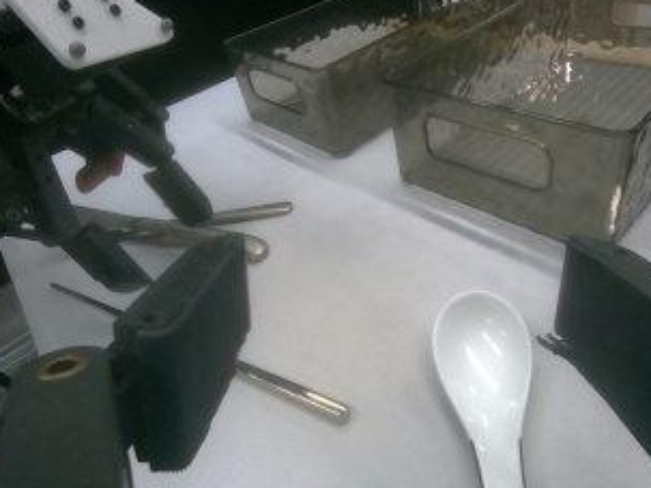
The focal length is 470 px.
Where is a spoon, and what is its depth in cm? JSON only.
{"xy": [482, 342], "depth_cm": 21.5}
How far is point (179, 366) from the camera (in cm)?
6.4
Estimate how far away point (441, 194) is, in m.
0.32
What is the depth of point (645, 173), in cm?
24.1
